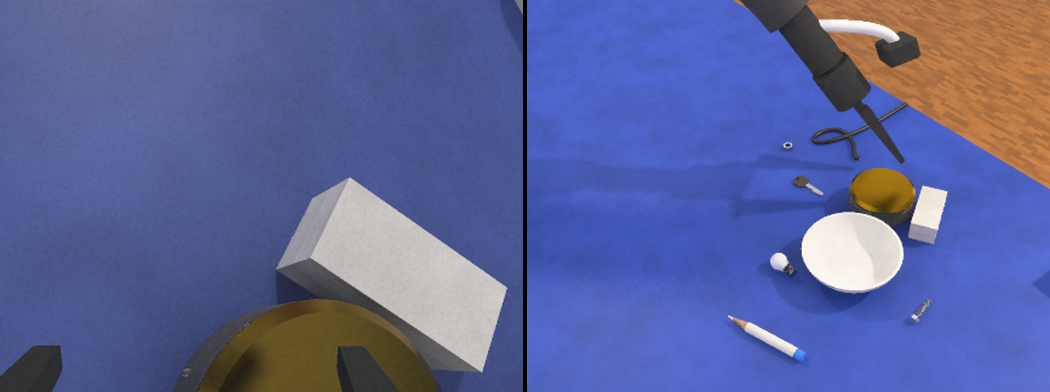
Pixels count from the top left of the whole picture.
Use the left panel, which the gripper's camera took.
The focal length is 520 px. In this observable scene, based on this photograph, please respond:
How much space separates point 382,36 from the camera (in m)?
0.24

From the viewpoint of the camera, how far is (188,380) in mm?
152

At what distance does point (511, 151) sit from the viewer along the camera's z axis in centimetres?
24.9

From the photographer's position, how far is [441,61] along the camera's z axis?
0.25m

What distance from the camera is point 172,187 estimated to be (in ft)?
0.60

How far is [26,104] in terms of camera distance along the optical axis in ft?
0.56

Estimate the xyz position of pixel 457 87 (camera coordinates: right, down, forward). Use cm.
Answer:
(9.2, -5.1, 24.8)

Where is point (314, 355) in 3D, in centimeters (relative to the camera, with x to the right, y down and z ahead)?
(1.5, 4.5, 14.9)

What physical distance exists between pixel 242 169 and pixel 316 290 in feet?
0.17

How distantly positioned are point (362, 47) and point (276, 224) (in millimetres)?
95

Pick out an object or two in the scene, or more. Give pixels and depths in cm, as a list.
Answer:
- block (395, 276): 17.4 cm

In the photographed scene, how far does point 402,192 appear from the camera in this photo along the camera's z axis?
0.22 m

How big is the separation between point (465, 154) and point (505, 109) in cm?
3.9

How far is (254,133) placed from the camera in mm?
201
